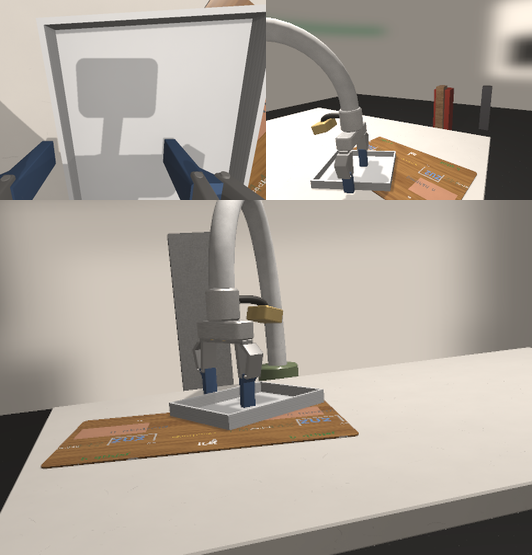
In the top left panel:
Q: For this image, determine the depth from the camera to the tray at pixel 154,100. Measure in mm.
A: Roughly 134 mm from the viewpoint.
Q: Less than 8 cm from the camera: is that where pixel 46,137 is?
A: no
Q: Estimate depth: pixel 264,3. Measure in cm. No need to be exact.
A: I'd say 13 cm.
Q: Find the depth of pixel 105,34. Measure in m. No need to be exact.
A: Close to 0.12 m.
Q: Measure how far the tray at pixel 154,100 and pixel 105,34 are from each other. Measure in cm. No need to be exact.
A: Estimated: 6 cm.
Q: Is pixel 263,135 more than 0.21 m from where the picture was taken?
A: no
